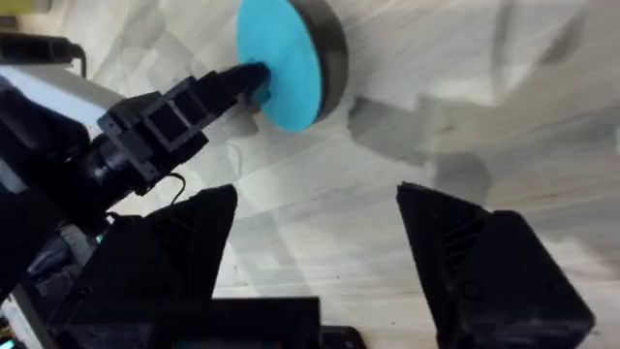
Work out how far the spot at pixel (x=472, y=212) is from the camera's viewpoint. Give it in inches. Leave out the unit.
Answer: 6.1
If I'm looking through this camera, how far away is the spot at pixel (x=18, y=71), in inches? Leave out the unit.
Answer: 11.0
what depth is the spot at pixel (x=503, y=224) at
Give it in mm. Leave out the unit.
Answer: 141
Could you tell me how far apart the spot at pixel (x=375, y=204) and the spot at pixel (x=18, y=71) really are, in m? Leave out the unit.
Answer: 0.308
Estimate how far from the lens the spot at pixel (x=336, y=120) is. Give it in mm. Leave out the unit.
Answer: 302
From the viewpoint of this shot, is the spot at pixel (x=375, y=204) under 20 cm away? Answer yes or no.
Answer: no
